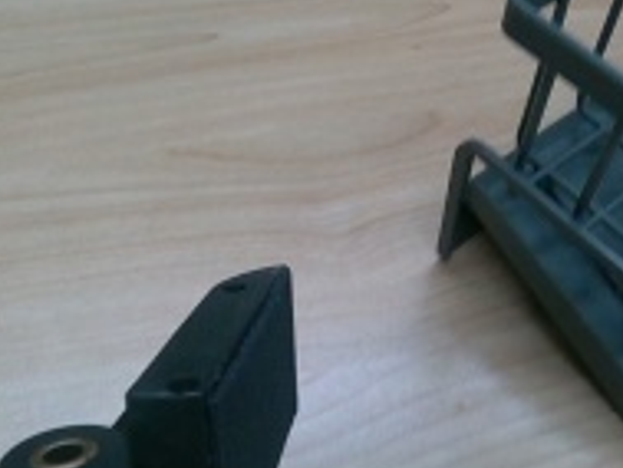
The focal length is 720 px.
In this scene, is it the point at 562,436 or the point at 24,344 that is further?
the point at 24,344

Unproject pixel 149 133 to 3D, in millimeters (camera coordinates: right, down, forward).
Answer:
(-56, -35, 269)

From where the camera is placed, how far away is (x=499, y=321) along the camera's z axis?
0.734 ft

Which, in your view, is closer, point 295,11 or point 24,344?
point 24,344

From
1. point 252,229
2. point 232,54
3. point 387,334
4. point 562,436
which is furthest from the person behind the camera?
point 232,54

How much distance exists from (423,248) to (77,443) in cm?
18.0

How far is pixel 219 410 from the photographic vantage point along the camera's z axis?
0.240ft

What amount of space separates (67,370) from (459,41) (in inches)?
7.72

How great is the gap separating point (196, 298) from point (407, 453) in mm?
81

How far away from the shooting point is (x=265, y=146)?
26.6cm

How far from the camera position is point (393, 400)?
0.210m

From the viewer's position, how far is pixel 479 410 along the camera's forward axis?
20.7cm

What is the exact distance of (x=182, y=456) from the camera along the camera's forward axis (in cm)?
7.3

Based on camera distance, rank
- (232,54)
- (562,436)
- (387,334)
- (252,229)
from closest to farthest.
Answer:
1. (562,436)
2. (387,334)
3. (252,229)
4. (232,54)

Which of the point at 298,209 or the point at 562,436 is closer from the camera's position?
the point at 562,436

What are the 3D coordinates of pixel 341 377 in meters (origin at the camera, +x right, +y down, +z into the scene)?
(0.009, 0.043, 0.214)

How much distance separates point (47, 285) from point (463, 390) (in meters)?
0.132

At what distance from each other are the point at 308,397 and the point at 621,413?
0.094 m

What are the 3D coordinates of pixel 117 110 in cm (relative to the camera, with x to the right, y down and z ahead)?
(-6.9, -4.4, 27.6)

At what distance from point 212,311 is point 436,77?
0.715ft

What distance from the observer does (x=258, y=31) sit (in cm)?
30.1

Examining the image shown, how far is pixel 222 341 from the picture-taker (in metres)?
0.082

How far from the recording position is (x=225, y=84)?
0.930 ft
